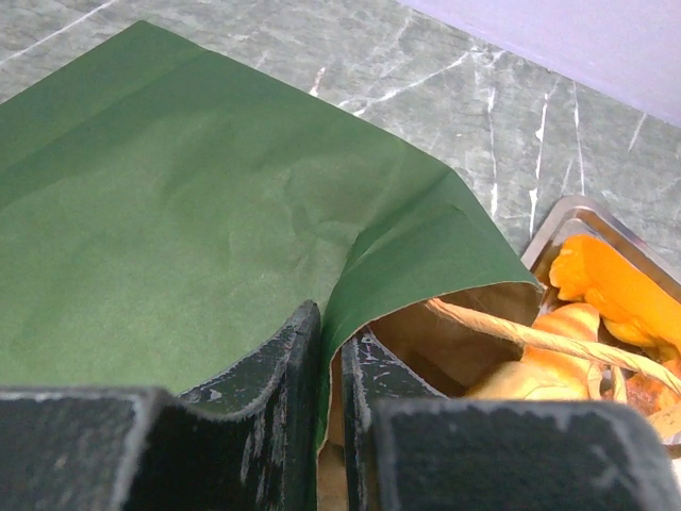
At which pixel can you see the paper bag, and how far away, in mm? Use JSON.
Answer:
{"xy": [143, 214], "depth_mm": 284}

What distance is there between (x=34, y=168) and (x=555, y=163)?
0.429 metres

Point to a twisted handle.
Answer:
(547, 343)

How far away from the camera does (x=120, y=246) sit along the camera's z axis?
27.4cm

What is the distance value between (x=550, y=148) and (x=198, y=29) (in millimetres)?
343

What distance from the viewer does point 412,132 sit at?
1.348ft

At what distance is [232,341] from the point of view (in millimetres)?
265

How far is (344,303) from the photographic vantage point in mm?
131

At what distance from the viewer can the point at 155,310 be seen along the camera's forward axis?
262mm

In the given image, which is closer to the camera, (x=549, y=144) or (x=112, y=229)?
(x=112, y=229)

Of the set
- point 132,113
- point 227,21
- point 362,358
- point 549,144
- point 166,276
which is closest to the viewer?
point 362,358

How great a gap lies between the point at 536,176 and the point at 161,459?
452 mm

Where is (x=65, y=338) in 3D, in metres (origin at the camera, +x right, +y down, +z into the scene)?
(-0.148, 0.044, 0.248)

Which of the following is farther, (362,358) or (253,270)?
(253,270)

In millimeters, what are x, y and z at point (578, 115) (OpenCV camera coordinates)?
(247, -145, 471)

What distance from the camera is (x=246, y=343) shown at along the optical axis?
0.870ft

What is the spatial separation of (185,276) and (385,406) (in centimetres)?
25.7

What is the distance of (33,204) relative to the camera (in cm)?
27.4

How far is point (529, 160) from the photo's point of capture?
434 millimetres
